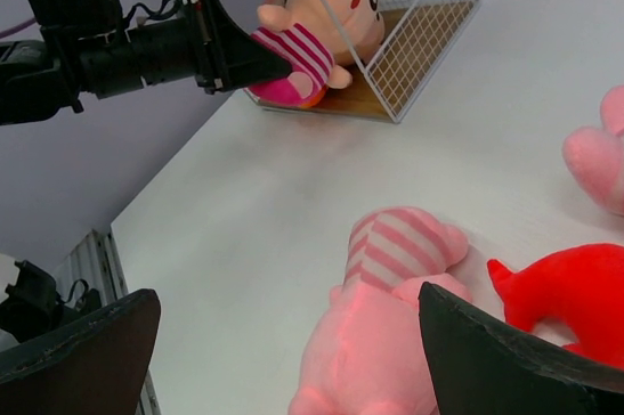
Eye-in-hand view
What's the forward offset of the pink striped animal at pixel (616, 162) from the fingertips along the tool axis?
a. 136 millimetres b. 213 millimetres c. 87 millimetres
a.
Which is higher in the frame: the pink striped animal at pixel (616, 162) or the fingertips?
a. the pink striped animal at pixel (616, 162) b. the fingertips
a.
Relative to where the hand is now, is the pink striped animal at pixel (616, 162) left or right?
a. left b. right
b.
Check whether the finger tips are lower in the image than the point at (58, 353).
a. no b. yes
a.
